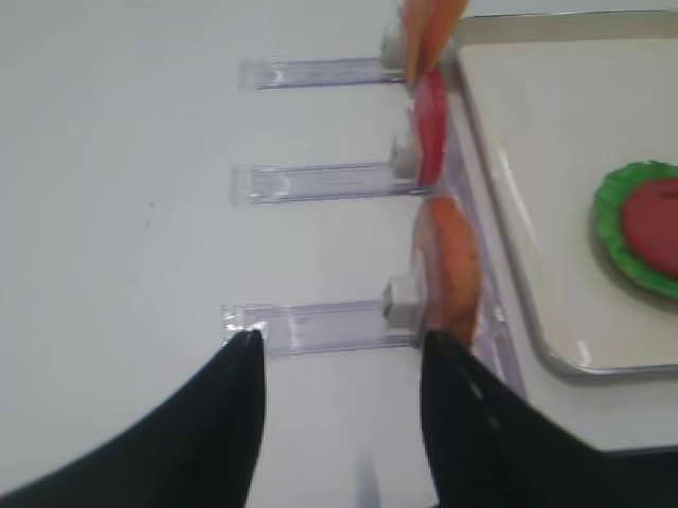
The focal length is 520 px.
My fingers vs the cheese at pixel (428, 26): how far apart, left to right (centimetres)?
For the cheese at pixel (428, 26): 7.6 cm to the right.
My fingers vs the tomato slice at pixel (430, 144): how far apart, left to right (centimetres)?
For the tomato slice at pixel (430, 144): 6.3 cm to the right.
What depth would a depth sensor at the camera report for the cheese at pixel (428, 26) (centimetres)?
It's 43.3 cm away.
The tomato slice at pixel (430, 144) — depth (centimetres)?
That's 35.6 cm.
